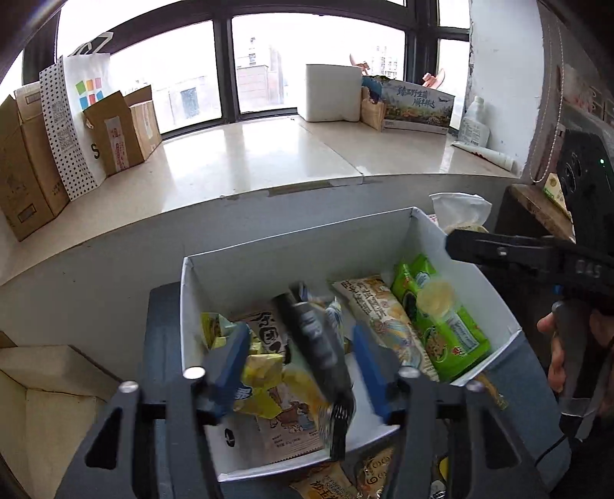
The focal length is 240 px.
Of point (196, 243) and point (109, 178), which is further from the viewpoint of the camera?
point (109, 178)

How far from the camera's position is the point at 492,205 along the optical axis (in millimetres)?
455

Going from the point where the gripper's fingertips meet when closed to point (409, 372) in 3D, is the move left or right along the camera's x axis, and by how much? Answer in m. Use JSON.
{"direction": "right", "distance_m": 0.038}

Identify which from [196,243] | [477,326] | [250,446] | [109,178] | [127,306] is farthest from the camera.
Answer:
[109,178]

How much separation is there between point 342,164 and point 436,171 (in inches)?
7.27

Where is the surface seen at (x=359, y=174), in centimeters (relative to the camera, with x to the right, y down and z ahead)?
(8.5, -13.7, 32.8)

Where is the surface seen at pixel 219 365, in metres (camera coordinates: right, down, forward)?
(-0.032, 0.037, 0.079)

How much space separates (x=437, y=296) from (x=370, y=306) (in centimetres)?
8.5

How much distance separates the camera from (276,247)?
251mm

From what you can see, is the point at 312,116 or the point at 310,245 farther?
the point at 312,116

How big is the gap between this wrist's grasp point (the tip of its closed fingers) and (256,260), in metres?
0.139

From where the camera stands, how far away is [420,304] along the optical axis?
0.255 metres

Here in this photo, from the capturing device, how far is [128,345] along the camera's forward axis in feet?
1.427

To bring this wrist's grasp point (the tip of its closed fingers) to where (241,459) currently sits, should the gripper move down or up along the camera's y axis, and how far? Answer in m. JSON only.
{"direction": "down", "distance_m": 0.146}

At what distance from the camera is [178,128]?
624 mm

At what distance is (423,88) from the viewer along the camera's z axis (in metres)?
0.477

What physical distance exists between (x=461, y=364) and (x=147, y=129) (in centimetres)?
82.6

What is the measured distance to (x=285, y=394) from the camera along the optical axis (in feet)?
0.711

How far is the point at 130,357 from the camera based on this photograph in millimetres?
475

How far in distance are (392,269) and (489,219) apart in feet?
1.406

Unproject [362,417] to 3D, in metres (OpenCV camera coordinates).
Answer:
(0.063, 0.163, 0.211)

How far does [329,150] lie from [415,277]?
0.281 metres

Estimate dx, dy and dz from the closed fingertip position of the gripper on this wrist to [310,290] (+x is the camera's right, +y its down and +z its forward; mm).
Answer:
(10, -2, 183)

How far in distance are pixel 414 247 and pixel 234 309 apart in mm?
256

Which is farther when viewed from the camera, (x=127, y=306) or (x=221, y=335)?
(x=127, y=306)

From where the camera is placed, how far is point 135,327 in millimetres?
399

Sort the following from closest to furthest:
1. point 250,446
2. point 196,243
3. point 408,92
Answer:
1. point 250,446
2. point 196,243
3. point 408,92
